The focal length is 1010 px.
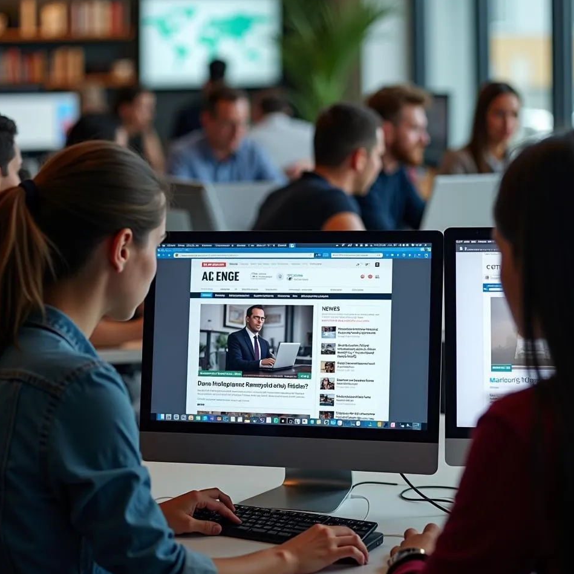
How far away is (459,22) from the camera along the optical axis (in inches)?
293

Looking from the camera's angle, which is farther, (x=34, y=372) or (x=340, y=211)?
(x=340, y=211)

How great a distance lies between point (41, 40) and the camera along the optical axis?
8389 millimetres

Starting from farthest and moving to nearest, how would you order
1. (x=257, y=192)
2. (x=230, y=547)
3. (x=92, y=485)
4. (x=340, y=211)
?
(x=257, y=192), (x=340, y=211), (x=230, y=547), (x=92, y=485)

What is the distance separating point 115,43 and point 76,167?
769 cm

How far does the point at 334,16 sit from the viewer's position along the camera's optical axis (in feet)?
24.8

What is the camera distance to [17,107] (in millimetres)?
5677

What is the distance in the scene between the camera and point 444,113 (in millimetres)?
5570

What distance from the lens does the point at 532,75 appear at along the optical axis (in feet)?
21.4

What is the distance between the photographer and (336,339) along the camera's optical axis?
5.07ft

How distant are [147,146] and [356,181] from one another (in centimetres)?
342

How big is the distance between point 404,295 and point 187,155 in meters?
3.55

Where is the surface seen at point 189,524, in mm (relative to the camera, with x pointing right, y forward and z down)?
(-144, 1492, 351)

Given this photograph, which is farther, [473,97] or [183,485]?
[473,97]

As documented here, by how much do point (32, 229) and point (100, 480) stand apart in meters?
0.32

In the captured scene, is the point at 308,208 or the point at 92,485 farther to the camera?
the point at 308,208

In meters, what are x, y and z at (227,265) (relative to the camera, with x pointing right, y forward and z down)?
(-0.09, 1.60, -0.03)

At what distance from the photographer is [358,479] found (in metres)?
1.75

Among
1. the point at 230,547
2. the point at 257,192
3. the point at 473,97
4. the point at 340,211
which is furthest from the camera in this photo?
the point at 473,97

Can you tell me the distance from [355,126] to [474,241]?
5.88 ft

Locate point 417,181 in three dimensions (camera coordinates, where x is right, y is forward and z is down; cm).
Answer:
(70, 538, -56)

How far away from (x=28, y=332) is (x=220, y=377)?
43 centimetres

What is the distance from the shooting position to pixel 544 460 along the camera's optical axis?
3.01 ft
